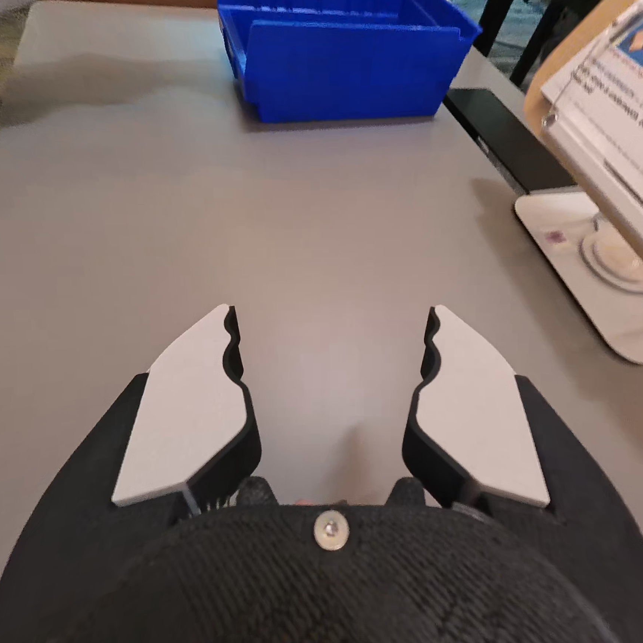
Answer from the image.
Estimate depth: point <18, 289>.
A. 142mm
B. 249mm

B.

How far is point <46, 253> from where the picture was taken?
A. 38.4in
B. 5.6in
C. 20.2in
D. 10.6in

D.

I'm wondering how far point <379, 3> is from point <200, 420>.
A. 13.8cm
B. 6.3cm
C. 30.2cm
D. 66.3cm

D.

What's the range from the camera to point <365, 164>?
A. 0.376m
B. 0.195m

A.

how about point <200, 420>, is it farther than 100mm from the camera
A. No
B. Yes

A.

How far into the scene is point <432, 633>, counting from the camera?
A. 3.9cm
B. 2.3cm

A.

